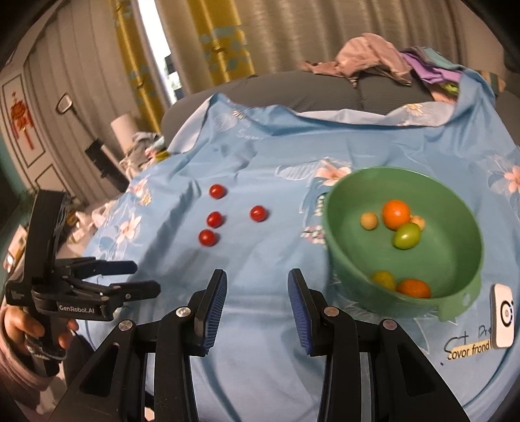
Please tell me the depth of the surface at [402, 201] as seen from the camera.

0.242 metres

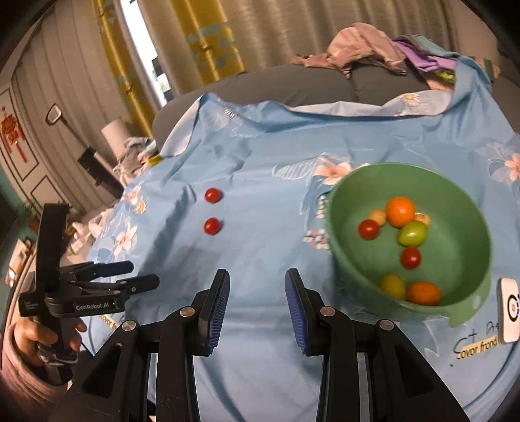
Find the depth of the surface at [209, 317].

0.074 metres

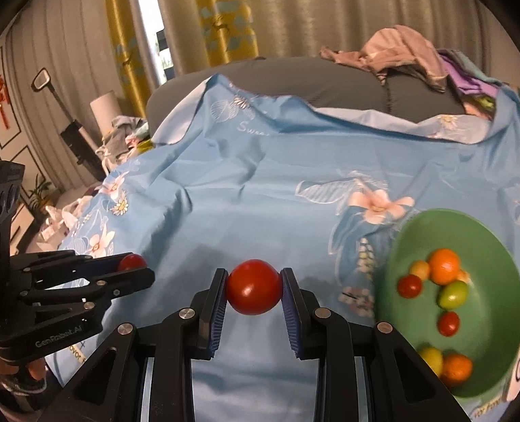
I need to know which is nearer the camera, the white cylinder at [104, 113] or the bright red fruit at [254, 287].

the bright red fruit

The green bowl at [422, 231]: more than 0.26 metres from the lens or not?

no

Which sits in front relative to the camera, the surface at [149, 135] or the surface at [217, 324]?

the surface at [217, 324]

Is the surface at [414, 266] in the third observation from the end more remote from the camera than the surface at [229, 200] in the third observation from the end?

no

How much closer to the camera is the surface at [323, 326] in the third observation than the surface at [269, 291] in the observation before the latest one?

0.157 metres

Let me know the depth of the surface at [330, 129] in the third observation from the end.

0.544 metres

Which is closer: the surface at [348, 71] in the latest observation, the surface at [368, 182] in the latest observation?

the surface at [368, 182] in the latest observation

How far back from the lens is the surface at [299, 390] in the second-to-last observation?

0.137 metres

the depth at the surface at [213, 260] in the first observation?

0.292 metres

